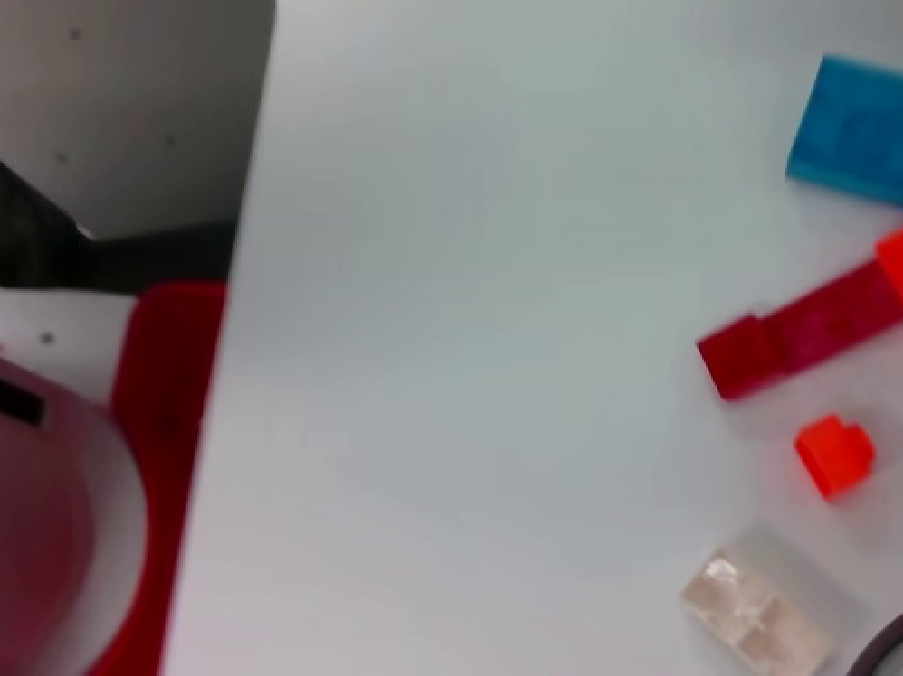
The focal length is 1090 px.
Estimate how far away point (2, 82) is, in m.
0.756
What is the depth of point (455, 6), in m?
0.311
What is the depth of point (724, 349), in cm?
26.4
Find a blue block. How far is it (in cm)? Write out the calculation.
Location: (865, 131)
Edges: (849, 192), (883, 70)
Span in the image = sqrt((883 - 849)^2 + (192 - 70)^2) = 127 px
Actual span ≈ 3.3 cm
Depth = focal length * actual span / span in the image = 1090 * 3.3 / 127 = 28.3 cm
